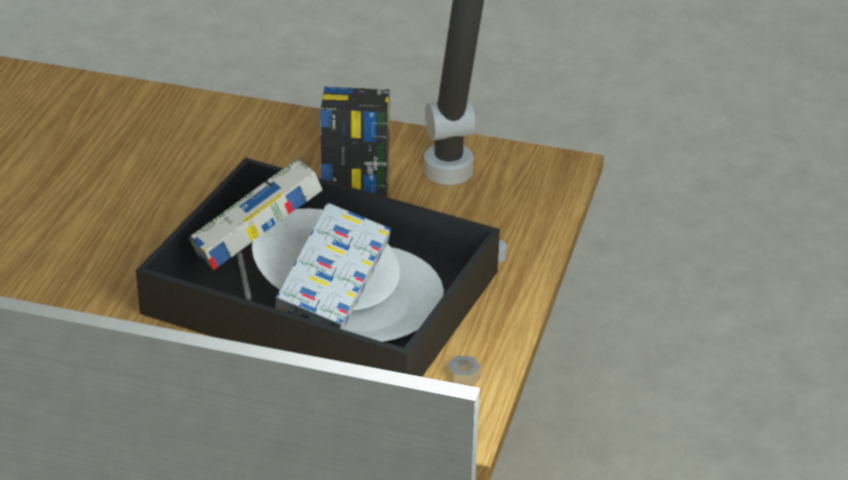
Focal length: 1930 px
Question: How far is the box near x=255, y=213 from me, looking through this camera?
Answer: approx. 2.61 m

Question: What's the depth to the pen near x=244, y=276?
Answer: approx. 2.67 m

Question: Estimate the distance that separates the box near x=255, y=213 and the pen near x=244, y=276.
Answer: approx. 0.11 m

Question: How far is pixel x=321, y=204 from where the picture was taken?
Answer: approx. 2.76 m

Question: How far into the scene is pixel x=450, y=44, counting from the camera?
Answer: approx. 2.70 m

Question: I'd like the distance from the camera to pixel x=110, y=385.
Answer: approx. 2.27 m

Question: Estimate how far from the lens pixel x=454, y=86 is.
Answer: approx. 2.75 m

